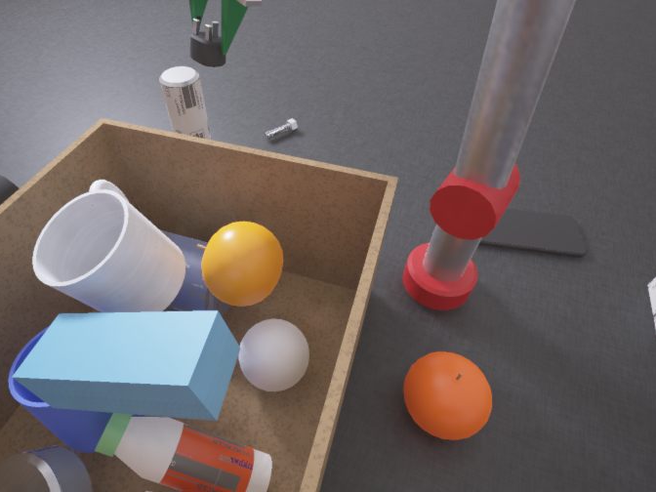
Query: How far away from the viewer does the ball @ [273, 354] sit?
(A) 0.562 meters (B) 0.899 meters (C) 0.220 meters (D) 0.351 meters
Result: (D) 0.351 meters
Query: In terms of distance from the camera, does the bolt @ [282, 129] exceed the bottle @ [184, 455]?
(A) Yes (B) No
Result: (A) Yes
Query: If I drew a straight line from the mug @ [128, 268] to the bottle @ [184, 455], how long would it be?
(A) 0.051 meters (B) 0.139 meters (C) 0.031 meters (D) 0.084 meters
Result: (B) 0.139 meters
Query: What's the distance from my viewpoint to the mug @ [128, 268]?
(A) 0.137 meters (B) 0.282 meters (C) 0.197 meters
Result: (B) 0.282 meters
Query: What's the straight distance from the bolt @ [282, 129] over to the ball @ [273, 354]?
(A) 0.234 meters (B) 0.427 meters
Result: (B) 0.427 meters
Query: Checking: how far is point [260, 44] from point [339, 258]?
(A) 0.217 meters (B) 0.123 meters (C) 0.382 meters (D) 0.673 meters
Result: (D) 0.673 meters
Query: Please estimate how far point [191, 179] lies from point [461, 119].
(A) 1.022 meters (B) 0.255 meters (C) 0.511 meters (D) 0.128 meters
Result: (C) 0.511 meters
